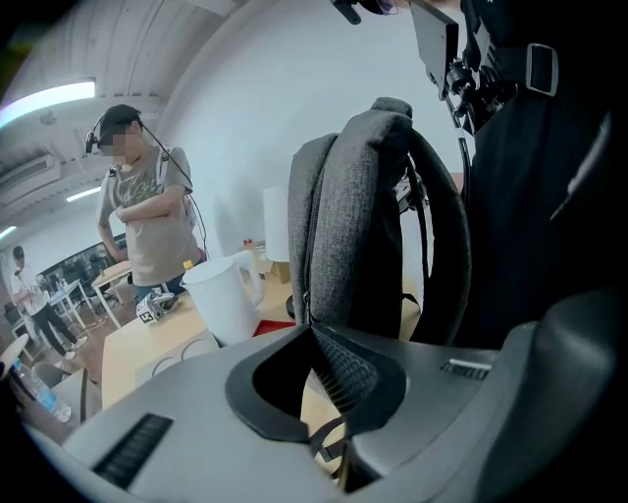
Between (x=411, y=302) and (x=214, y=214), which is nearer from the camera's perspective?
(x=411, y=302)

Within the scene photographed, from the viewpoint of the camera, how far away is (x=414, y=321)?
0.357m

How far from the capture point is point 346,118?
0.477 metres

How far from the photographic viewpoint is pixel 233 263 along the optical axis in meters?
0.345

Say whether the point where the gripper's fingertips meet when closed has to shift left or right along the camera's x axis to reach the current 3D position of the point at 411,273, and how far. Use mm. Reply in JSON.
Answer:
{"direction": "right", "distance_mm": 431}

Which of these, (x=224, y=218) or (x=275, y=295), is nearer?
(x=275, y=295)

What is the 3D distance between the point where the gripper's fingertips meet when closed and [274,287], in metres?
0.549

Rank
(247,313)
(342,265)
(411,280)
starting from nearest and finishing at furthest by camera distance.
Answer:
(342,265) → (247,313) → (411,280)

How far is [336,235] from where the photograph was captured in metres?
0.103

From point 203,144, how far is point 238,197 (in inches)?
27.12

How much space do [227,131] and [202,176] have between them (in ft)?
1.593

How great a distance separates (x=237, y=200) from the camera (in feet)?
2.936

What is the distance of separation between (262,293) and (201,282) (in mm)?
213

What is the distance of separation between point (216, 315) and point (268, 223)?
0.268 m

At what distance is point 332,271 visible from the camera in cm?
10.6

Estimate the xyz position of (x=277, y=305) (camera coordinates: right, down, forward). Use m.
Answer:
(-0.131, 0.198, 0.513)

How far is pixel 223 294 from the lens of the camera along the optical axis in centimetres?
31.2

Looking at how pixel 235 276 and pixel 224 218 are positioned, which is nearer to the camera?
pixel 235 276

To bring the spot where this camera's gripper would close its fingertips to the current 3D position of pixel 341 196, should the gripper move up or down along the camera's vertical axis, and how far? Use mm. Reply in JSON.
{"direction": "up", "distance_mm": 91}

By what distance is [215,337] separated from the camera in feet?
1.102

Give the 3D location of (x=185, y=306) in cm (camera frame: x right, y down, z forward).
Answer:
(-58.7, 25.6, 53.7)

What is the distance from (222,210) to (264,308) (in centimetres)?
89.2

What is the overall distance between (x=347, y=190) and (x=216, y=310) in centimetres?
38.7

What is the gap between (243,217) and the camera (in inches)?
36.05

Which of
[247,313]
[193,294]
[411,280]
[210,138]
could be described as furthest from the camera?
[210,138]

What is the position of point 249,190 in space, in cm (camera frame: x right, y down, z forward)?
(-38.3, -36.6, 81.8)

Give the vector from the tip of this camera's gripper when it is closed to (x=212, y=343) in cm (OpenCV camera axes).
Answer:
(-27.0, 18.8, 19.5)
